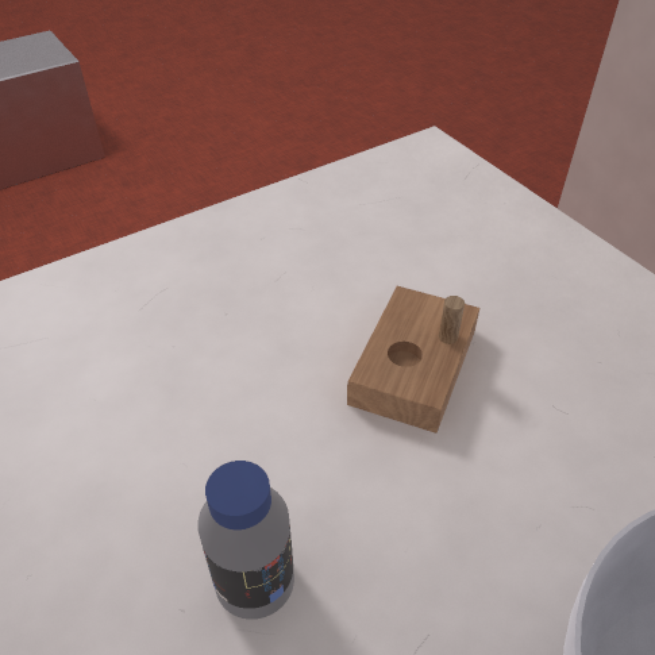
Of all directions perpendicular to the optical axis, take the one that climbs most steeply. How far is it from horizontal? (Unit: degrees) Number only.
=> 45
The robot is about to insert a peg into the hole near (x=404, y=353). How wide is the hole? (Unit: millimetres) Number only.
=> 24
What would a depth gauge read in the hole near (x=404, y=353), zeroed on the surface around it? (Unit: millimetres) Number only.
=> 10
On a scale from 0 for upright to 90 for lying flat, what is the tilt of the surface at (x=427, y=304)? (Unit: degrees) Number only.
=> 90
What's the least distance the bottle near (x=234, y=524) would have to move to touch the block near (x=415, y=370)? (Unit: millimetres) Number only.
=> 117
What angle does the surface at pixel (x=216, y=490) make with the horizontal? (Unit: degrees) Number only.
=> 0
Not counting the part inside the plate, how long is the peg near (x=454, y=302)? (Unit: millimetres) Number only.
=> 34
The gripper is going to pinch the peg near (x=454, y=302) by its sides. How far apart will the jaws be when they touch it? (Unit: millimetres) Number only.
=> 14
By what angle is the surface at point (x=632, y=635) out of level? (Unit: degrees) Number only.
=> 0
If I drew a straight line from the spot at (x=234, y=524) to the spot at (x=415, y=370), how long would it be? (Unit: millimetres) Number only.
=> 196
